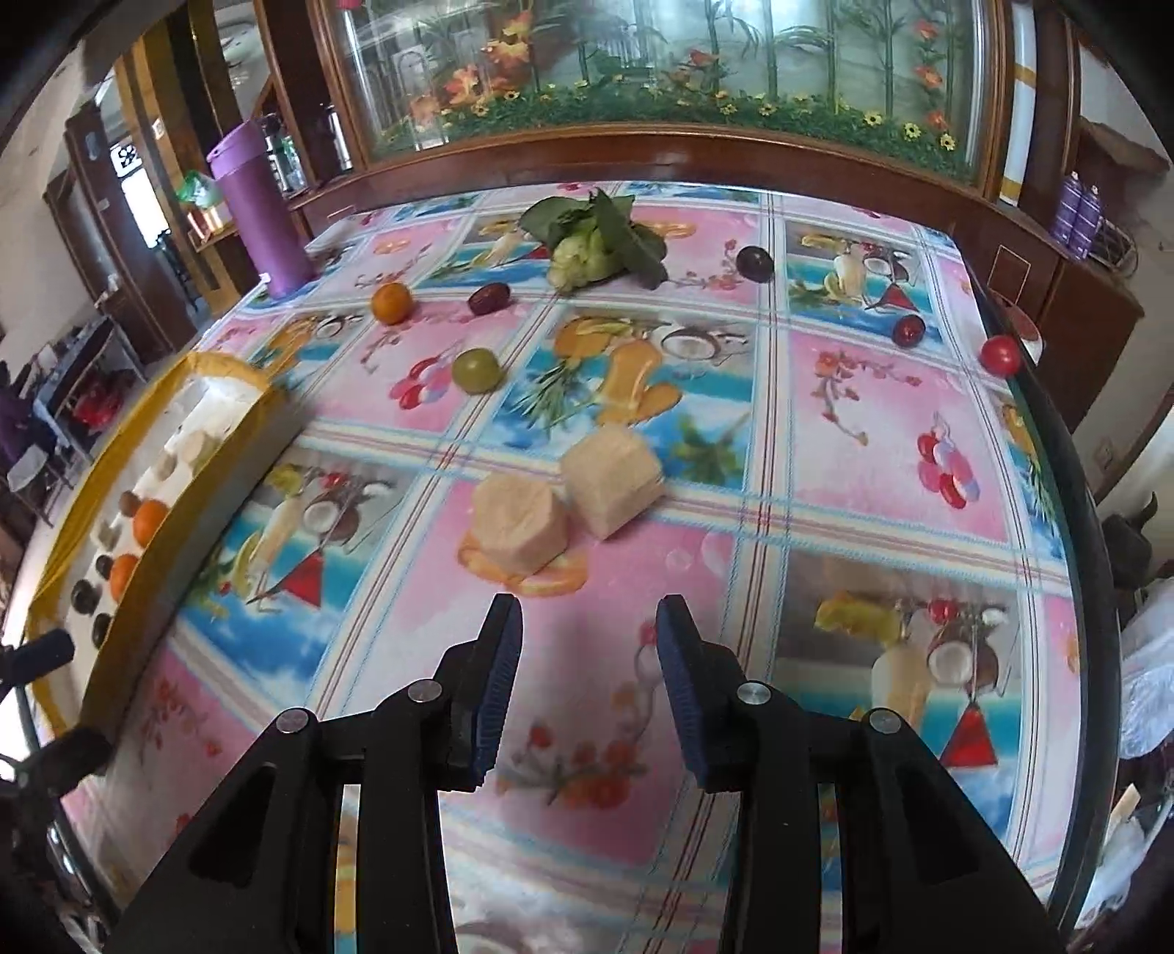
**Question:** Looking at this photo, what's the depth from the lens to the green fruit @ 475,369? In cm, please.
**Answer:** 22.2

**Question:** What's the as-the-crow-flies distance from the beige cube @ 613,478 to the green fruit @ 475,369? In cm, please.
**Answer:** 11.1

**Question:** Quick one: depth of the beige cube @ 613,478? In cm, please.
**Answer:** 15.4

